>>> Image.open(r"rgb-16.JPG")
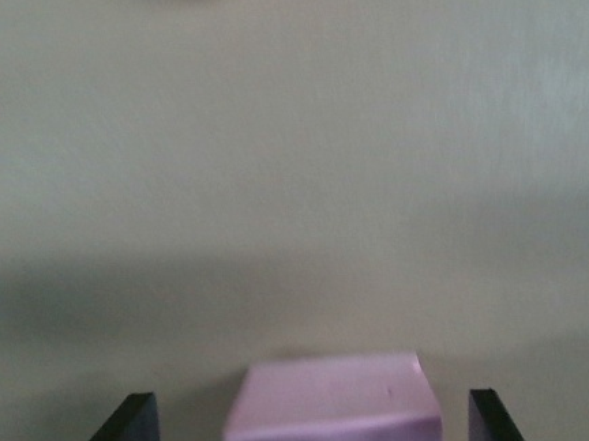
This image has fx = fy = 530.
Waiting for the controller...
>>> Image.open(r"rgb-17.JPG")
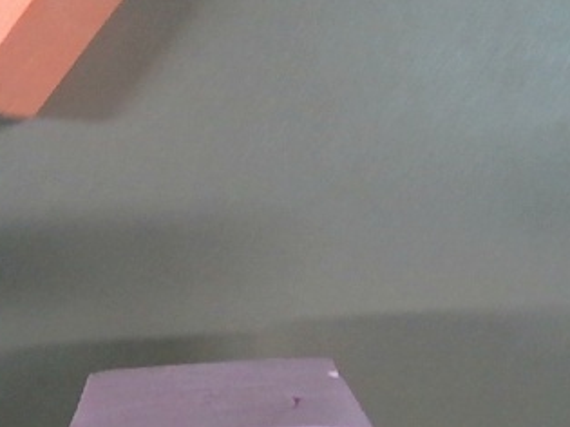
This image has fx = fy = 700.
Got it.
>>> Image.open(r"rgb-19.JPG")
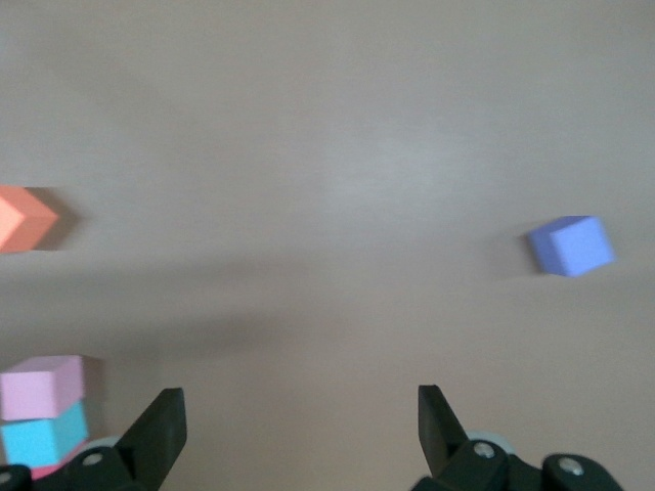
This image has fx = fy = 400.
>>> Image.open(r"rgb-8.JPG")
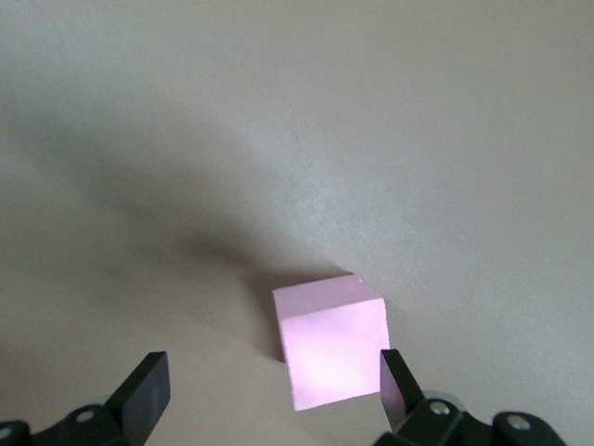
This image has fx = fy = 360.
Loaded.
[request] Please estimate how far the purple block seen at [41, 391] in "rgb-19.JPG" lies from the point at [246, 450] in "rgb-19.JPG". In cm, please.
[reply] 27.0 cm
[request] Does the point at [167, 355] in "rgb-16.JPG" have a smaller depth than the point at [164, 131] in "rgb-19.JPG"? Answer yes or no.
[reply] yes
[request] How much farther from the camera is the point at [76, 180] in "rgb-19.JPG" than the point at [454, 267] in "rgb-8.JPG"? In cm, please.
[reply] 23.8 cm
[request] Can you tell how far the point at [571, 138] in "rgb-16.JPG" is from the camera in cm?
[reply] 18.8 cm
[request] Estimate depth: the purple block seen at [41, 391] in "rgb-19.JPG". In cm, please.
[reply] 47.6 cm
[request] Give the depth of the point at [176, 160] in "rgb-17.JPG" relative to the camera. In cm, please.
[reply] 26.0 cm
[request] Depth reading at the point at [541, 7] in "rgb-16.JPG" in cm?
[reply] 18.5 cm
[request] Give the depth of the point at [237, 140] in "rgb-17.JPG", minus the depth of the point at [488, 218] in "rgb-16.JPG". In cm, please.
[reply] 6.6 cm
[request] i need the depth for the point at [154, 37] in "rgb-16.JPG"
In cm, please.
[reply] 19.9 cm
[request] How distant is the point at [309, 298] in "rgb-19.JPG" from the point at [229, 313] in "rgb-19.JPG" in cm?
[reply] 11.0 cm
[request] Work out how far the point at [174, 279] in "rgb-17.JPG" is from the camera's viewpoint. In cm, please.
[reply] 26.5 cm
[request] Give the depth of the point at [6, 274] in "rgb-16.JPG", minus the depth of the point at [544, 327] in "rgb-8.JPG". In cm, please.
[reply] -8.3 cm
